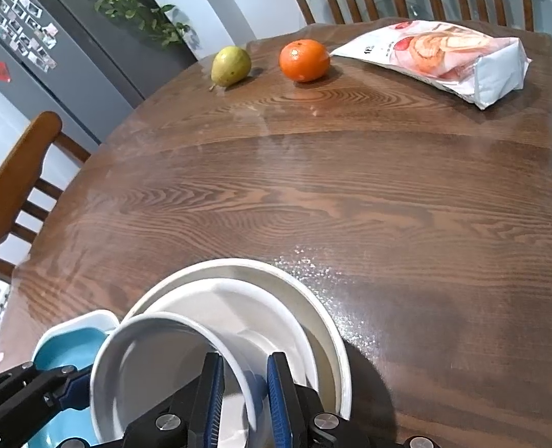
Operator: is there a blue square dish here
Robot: Yep
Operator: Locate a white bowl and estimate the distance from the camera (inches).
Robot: (x=153, y=370), 5.3 inches
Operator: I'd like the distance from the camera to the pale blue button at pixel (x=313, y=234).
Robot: There isn't a pale blue button in this view.
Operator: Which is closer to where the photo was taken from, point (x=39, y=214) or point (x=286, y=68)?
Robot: Point (x=286, y=68), by the look of it.
